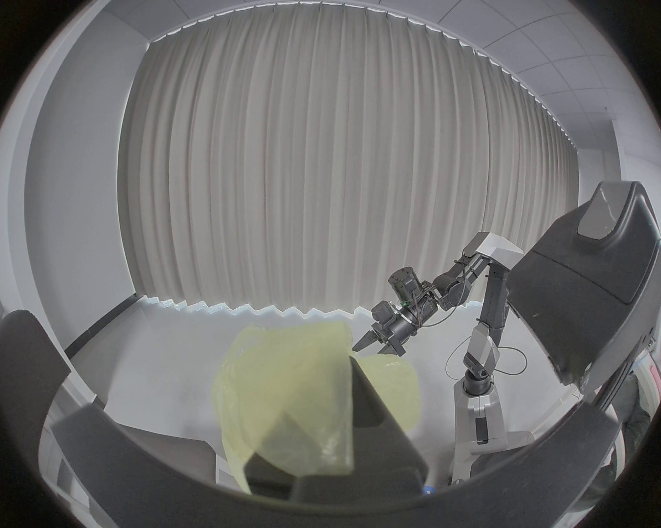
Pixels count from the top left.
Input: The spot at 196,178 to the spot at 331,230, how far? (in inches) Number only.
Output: 43.6
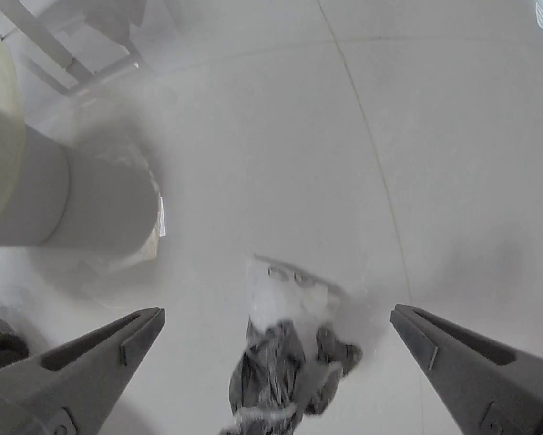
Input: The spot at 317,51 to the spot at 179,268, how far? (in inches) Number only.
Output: 14.0
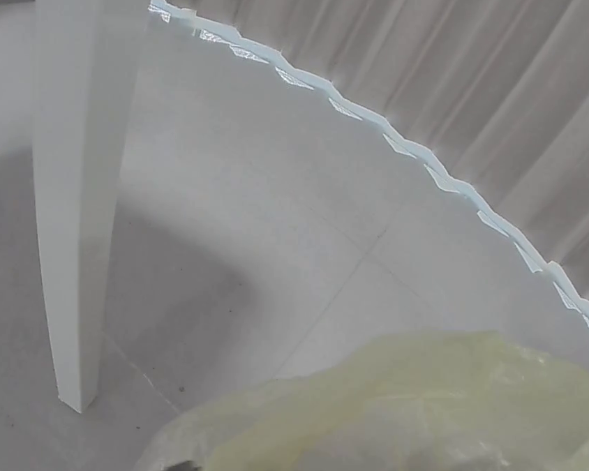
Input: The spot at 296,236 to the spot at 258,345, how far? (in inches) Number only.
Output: 8.8
